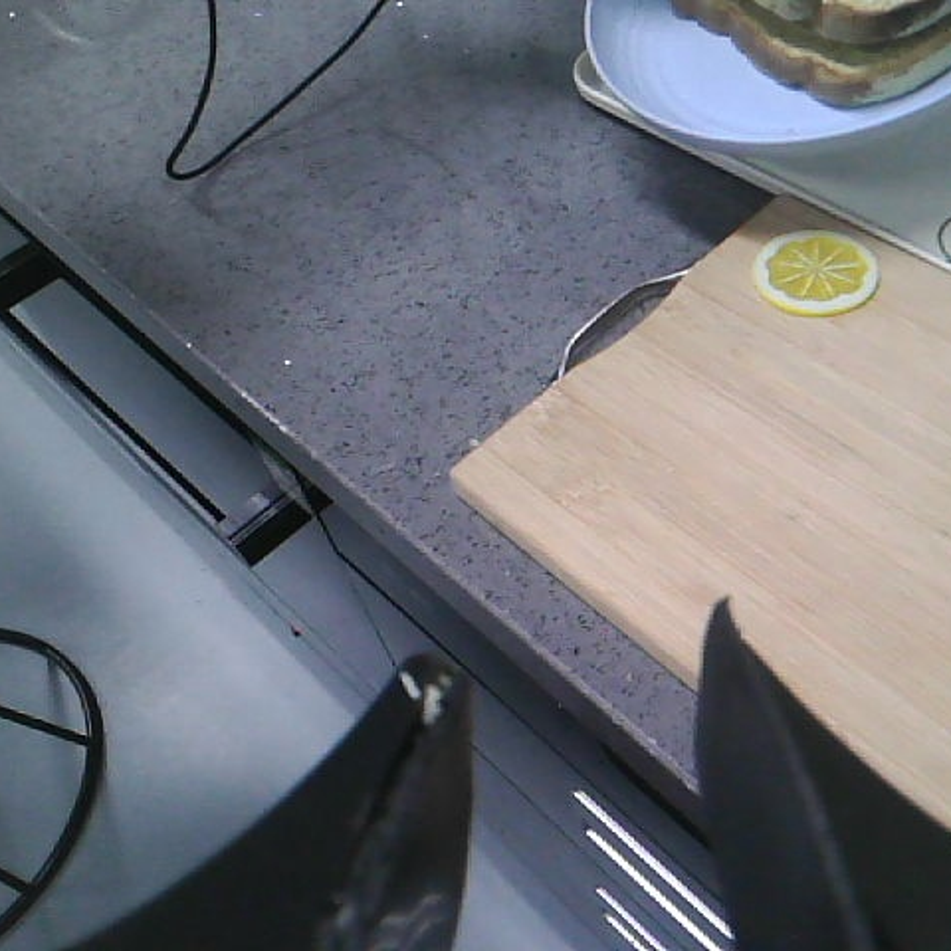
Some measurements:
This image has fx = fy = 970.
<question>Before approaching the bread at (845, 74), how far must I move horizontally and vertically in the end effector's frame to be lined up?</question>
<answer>Right 13.4 cm, up 7.6 cm</answer>
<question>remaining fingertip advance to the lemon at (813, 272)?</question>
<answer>37.0 cm</answer>
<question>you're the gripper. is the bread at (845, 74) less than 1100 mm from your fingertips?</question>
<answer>Yep</answer>
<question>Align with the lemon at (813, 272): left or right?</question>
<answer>Right</answer>
